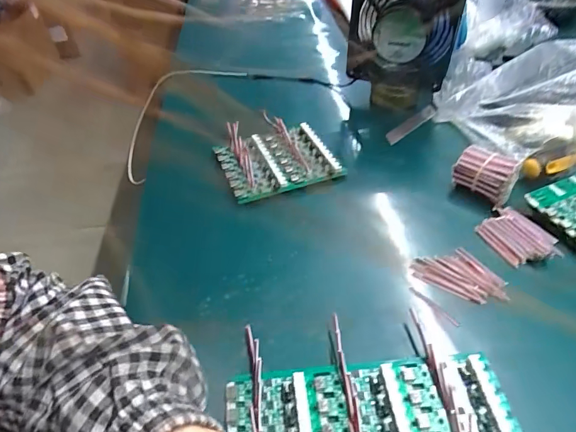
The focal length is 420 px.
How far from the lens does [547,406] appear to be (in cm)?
29.0

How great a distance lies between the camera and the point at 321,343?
1.061 feet

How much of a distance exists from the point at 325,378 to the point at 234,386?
0.07m

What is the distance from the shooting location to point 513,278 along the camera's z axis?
1.196ft

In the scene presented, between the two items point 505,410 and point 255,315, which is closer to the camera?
point 505,410

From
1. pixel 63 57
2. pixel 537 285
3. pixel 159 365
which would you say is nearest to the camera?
pixel 159 365

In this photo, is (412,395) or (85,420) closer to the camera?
(85,420)

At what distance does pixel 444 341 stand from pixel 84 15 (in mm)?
2316

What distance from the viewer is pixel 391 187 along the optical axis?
60.9 centimetres

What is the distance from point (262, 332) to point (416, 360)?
11.6 cm

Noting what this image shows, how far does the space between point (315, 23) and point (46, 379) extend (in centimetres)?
67.0

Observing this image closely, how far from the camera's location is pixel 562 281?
0.36 meters

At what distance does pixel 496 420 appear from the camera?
0.918 feet

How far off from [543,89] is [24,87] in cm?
232.5

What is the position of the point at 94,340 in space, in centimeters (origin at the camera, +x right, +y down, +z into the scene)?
(-11.4, 7.3, 24.3)

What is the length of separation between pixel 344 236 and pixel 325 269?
4.2 centimetres

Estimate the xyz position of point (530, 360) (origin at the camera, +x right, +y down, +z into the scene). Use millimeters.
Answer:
(173, 103, 312)

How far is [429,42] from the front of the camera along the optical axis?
0.48 metres

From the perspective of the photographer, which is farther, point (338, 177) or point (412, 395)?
point (338, 177)

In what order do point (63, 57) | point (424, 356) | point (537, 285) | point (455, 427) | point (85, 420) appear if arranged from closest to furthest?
point (85, 420)
point (455, 427)
point (424, 356)
point (537, 285)
point (63, 57)

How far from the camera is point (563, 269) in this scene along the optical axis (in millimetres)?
366

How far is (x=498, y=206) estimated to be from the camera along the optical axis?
1.352ft

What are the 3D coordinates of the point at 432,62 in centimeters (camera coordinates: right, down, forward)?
(17.0, -18.1, 50.9)
